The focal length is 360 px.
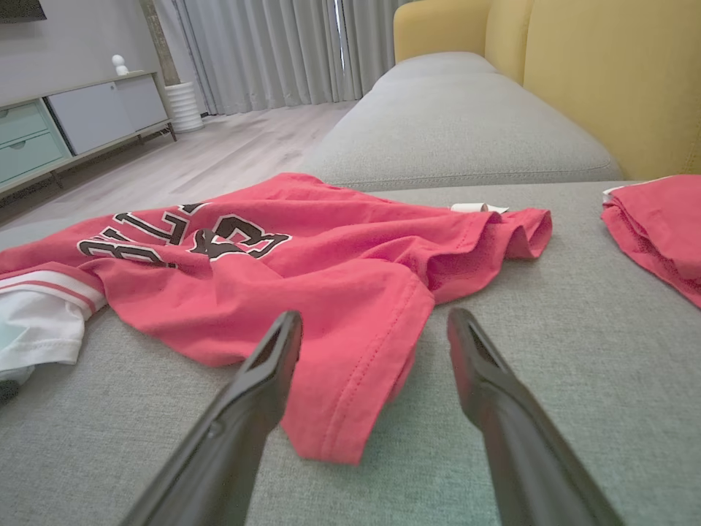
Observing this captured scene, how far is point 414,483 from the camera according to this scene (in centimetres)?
13.8

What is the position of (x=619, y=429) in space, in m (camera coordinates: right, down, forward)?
(0.116, 0.072, 0.141)

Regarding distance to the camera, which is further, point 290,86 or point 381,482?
point 290,86

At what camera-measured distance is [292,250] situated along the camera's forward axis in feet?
0.84

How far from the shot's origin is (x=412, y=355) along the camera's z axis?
15.6cm

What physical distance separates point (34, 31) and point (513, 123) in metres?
2.92

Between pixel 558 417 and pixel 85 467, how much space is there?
0.732 ft

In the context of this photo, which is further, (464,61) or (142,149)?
(142,149)

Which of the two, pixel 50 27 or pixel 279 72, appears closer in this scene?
pixel 50 27

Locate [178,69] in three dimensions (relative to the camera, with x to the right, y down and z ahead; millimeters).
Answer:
(-1567, -1768, 3463)

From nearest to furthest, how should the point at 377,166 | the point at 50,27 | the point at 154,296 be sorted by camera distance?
the point at 154,296
the point at 377,166
the point at 50,27

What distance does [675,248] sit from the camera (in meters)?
0.21

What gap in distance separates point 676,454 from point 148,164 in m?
2.77

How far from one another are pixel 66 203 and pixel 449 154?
212.3cm

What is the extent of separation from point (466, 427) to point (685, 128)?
547mm

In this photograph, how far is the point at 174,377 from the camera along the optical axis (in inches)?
7.98

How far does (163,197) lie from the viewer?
5.834ft

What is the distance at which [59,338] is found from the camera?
226 millimetres

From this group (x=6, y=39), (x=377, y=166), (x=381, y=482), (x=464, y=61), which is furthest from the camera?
(x=6, y=39)

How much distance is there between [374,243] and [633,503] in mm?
191

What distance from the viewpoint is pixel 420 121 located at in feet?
2.34

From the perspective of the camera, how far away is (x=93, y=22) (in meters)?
2.62

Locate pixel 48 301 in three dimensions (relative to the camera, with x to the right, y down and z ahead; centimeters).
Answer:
(-19.7, 2.5, 23.8)
